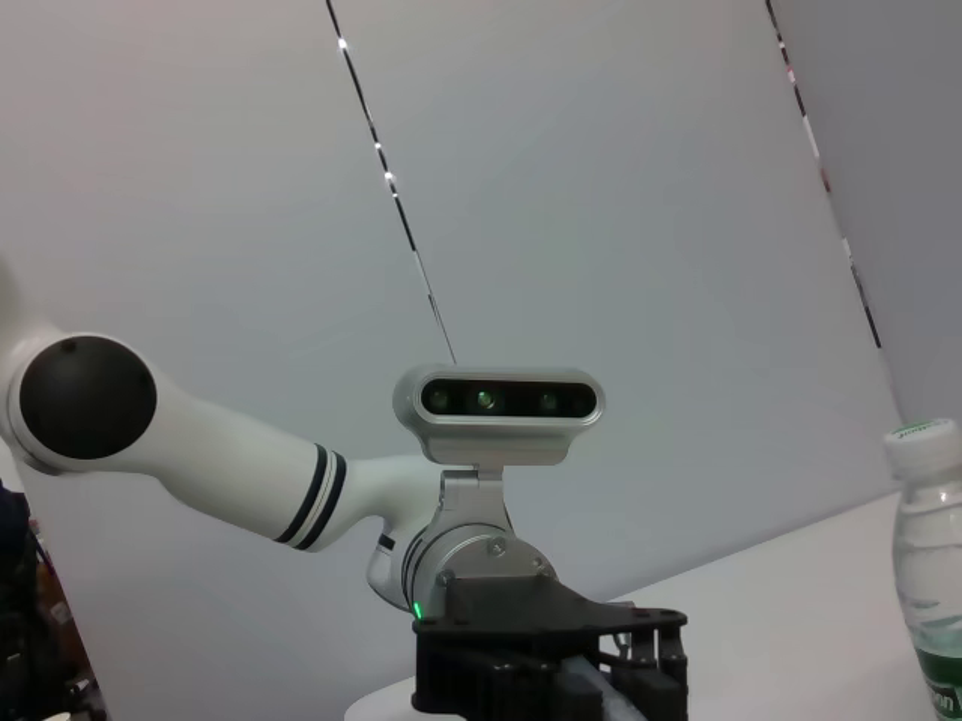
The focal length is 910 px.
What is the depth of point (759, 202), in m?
0.880
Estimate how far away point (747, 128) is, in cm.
87.7
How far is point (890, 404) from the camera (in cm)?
90.1
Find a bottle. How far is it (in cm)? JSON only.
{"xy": [932, 570], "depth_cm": 40.0}
